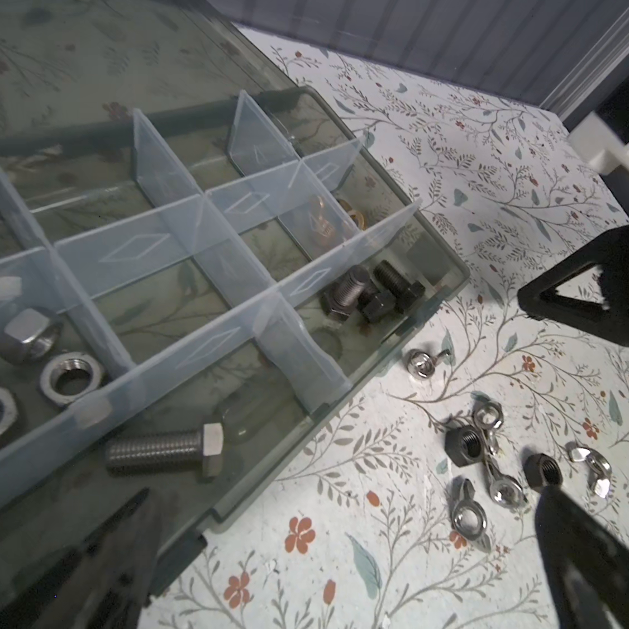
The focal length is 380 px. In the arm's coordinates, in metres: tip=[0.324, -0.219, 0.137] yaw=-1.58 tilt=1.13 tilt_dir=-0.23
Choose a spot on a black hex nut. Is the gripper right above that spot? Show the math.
Black hex nut: pixel (465, 443)
Spot straight below the gripper: (246, 540)
Gap right in the image ≈ 0.142 m
Gap up in the image ≈ 0.056 m
Image right, in the arm's axes = (cos(yaw), sin(yaw)) = (cos(-1.58), sin(-1.58)) = (-0.009, -1.000)
Image up, in the arm's axes = (-sin(yaw), cos(yaw)) = (1.000, -0.009)
Move = gap right × image right + gap up × image up = 0.142 × (-0.009, -1.000) + 0.056 × (1.000, -0.009) = (0.055, -0.143) m
Goal = tip + move = (0.324, -0.219) + (0.055, -0.143) = (0.379, -0.362) m
Distance to move = √(0.055² + (-0.143)²) = 0.153 m
Lined up (within 0.02 m)? 0.153 ≥ 0.02, so no
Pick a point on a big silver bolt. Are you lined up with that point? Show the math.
Big silver bolt: pixel (144, 453)
Spot straight below the gripper: (246, 540)
Gap right in the image ≈ -0.054 m
Gap up in the image ≈ 0.029 m
Image right, in the arm's axes = (cos(yaw), sin(yaw)) = (cos(-1.58), sin(-1.58)) = (-0.009, -1.000)
Image up, in the arm's axes = (-sin(yaw), cos(yaw)) = (1.000, -0.009)
Move = gap right × image right + gap up × image up = -0.054 × (-0.009, -1.000) + 0.029 × (1.000, -0.009) = (0.029, 0.054) m
Goal = tip + move = (0.324, -0.219) + (0.029, 0.054) = (0.353, -0.165) m
Distance to move = √(0.029² + 0.054²) = 0.061 m
Lined up (within 0.02 m)? 0.061 ≥ 0.02, so no
